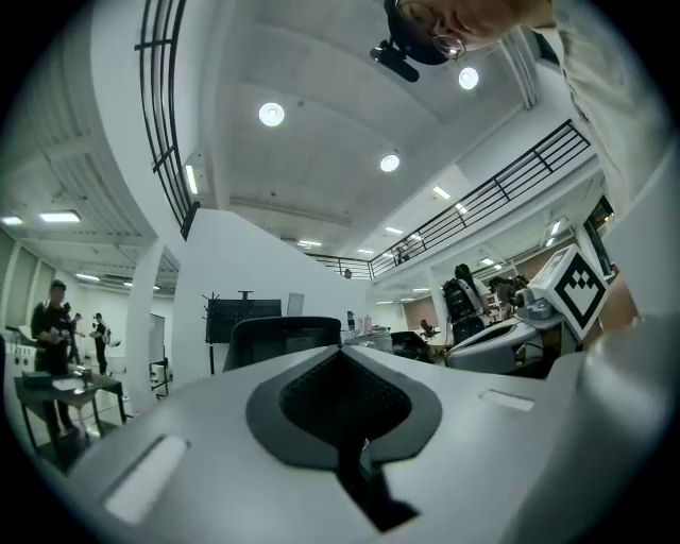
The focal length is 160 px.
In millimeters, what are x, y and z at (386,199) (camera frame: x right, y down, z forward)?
(1913, -2842, 6189)

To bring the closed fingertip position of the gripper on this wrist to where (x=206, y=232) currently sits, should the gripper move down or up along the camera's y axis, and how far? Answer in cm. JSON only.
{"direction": "up", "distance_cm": 74.5}

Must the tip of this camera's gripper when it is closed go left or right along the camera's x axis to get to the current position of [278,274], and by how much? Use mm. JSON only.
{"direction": "left", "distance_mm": 1190}

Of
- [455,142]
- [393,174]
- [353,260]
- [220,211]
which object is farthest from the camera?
[353,260]

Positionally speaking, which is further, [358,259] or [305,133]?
[358,259]

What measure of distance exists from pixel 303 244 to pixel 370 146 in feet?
18.299

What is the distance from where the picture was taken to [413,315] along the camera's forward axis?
7745 millimetres

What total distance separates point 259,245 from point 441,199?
713.2 cm

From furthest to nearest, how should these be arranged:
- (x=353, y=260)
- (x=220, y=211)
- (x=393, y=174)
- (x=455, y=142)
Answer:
(x=353, y=260), (x=393, y=174), (x=455, y=142), (x=220, y=211)

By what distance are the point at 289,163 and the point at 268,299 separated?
4.401 meters

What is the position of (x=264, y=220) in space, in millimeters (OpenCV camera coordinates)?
(-3387, -2116, 6604)

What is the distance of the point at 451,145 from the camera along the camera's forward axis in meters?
3.602

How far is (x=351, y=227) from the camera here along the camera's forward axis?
7.806 meters

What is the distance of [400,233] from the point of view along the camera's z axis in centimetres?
806.2

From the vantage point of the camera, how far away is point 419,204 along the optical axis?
6223 millimetres

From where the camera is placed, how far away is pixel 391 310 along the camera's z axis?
7.805 m

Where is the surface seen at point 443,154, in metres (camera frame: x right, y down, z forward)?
(3.359, -3.678, 4.007)

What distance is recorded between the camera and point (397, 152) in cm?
434.7

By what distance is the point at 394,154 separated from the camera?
3512 millimetres

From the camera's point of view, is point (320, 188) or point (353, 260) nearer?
point (320, 188)

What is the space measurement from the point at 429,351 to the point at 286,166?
608.9 centimetres

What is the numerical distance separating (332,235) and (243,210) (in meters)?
4.314

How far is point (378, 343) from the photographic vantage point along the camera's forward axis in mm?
1651

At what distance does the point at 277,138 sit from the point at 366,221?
499.2 centimetres

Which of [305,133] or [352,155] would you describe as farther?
[352,155]

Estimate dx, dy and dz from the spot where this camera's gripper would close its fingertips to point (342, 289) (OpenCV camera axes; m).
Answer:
(0.054, 0.445, 3.513)

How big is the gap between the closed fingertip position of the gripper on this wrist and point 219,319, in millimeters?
2689
